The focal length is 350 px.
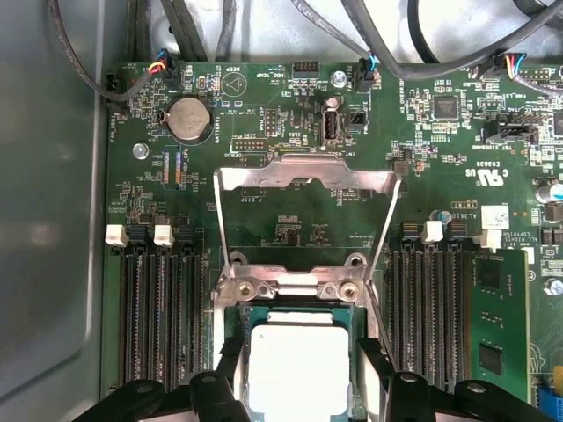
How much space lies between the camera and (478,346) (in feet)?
0.489

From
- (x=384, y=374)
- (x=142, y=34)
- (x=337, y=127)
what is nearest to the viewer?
(x=384, y=374)

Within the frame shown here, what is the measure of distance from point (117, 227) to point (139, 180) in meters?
0.029

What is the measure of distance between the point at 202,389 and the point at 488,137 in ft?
0.530

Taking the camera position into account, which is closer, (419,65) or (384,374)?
(384,374)

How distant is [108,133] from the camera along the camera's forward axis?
16.6 cm

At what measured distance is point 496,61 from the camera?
0.156m

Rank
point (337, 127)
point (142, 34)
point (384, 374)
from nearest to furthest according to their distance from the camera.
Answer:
point (384, 374), point (337, 127), point (142, 34)

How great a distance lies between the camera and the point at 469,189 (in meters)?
0.165

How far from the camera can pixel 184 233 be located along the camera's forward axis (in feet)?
0.474

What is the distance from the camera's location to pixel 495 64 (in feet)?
0.513

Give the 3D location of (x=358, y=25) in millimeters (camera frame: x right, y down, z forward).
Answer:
(29, -70, 128)

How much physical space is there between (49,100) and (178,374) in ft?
0.411

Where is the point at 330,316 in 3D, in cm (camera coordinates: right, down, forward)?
(2.3, 4.5, 15.6)

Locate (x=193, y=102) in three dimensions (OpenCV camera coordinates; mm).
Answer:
(-40, -52, 161)

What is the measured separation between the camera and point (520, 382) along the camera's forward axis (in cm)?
12.9

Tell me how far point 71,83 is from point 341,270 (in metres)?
0.139

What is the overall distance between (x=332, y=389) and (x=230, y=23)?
7.42 inches

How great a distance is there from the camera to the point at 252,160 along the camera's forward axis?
0.166 m

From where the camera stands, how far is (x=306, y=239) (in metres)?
0.163

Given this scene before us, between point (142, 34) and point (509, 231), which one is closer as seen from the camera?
point (509, 231)

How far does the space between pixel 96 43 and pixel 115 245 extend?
0.307ft
